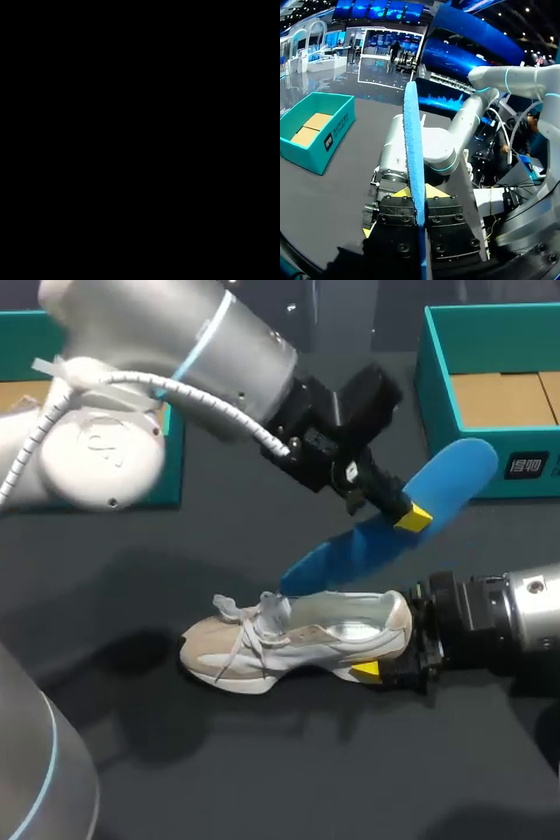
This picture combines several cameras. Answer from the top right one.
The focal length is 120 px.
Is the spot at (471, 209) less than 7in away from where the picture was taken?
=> Nope
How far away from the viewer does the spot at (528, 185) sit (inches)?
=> 25.4in
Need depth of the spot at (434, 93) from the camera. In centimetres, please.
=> 211.7cm
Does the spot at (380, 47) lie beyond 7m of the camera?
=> Nope
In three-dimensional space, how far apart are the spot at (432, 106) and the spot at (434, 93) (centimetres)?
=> 26.9cm
